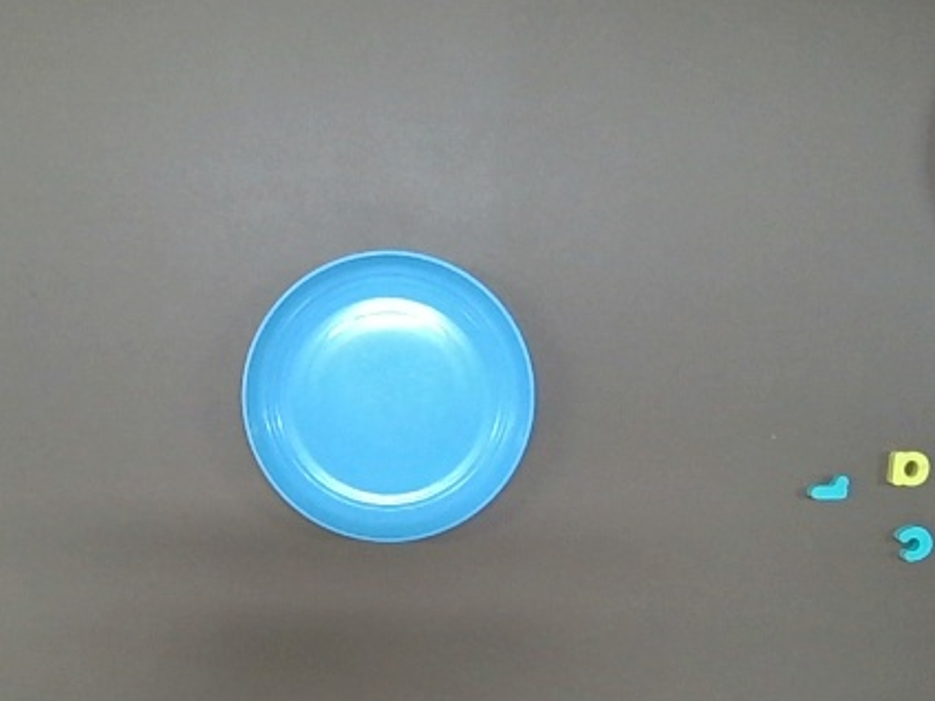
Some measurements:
Prompt: How wide is the blue plate at x=389, y=375 from the gripper's point of view?
Response: 195 mm

